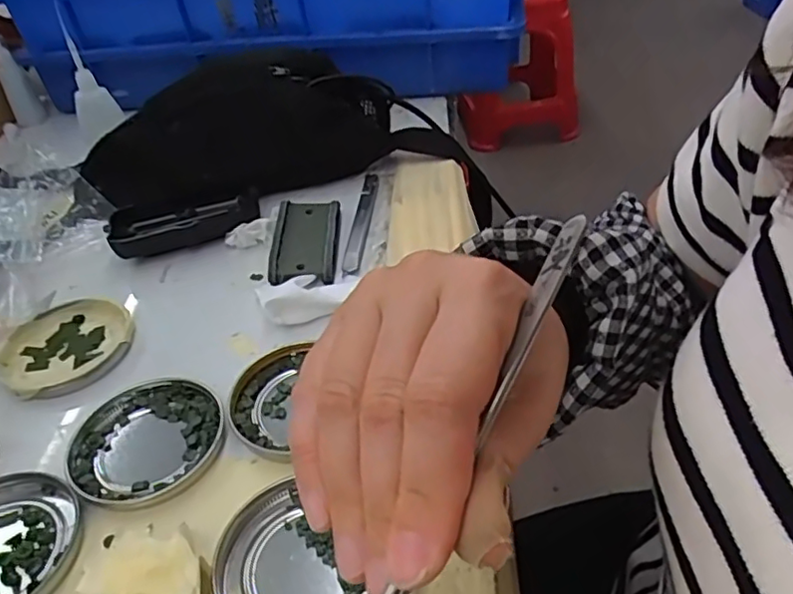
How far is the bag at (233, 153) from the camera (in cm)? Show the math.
Opposite edges: (108, 233), (384, 104)
Physical size parallel to the image plane ≈ 25.0 cm
Apparent size = sqrt((384 - 108)^2 + (233 - 104)^2) = 305 px
Focal length ≈ 620 px
Depth = focal length * physical size / apparent size = 620 * 25.0 / 305 = 50.8 cm
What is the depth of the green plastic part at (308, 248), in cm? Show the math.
Opposite edges: (285, 200), (285, 282)
Physical size parallel to the image plane ≈ 5.9 cm
Apparent size = 282 - 200 = 82 px
Depth = focal length * physical size / apparent size = 620 * 5.9 / 82 = 44.6 cm
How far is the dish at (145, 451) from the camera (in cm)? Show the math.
Opposite edges: (71, 442), (224, 442)
Physical size parallel to the image plane ≈ 8.1 cm
Apparent size = 224 - 71 = 153 px
Depth = focal length * physical size / apparent size = 620 * 8.1 / 153 = 32.8 cm
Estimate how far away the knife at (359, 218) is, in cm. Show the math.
Opposite edges: (371, 173), (349, 275)
Physical size parallel to the image plane ≈ 8.1 cm
Apparent size = sqrt((371 - 349)^2 + (275 - 173)^2) = 104 px
Depth = focal length * physical size / apparent size = 620 * 8.1 / 104 = 48.3 cm
